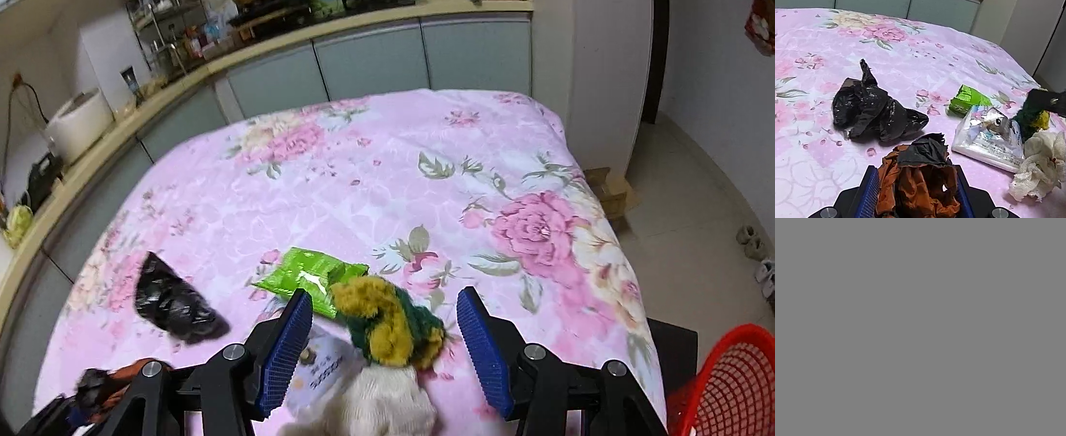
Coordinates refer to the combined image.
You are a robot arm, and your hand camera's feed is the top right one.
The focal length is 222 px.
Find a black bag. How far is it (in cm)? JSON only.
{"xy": [876, 113], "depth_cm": 16.9}
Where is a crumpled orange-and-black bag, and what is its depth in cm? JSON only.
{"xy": [925, 214], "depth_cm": 9.5}
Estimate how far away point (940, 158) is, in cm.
10.7
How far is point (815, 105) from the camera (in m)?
0.206
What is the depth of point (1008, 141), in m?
0.191
